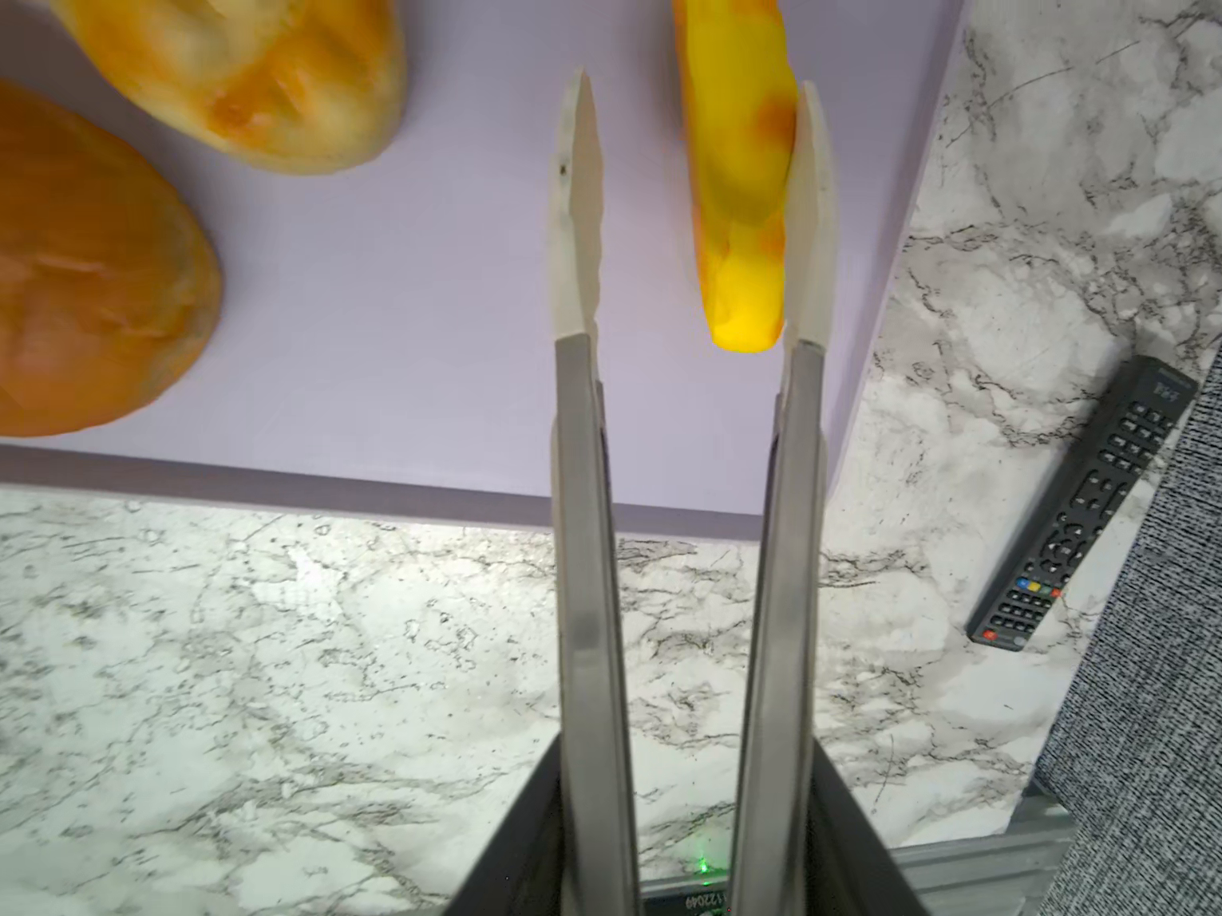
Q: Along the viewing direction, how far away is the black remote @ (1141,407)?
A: 11.0 in
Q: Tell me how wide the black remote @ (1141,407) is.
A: 1.6 in
